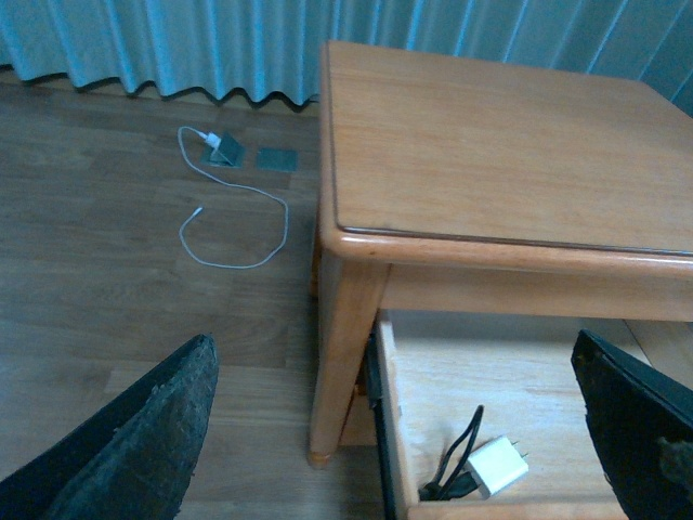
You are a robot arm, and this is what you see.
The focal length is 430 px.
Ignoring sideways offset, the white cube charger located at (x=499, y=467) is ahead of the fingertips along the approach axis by 17.1 cm.
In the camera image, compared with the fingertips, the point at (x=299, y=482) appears lower.
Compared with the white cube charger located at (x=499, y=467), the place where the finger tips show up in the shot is higher.
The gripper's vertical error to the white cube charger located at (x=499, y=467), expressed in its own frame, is 28.7 cm down.
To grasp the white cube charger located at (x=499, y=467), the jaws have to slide right.
